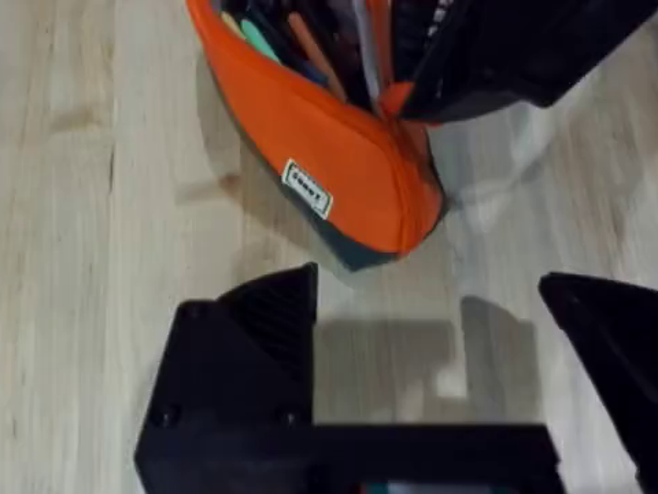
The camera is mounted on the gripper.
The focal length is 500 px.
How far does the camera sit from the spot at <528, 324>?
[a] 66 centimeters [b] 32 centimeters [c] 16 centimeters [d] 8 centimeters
[b]

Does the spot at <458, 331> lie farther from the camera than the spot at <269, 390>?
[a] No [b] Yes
[b]

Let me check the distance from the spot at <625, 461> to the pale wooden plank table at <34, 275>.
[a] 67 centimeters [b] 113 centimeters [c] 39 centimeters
[c]

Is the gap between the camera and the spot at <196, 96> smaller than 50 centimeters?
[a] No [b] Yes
[b]

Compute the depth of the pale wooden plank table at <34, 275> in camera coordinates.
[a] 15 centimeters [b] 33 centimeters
[b]

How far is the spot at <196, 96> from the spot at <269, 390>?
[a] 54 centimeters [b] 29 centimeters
[b]

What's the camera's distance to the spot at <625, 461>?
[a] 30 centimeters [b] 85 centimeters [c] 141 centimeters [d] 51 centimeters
[a]

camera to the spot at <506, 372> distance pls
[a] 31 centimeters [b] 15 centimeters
[a]

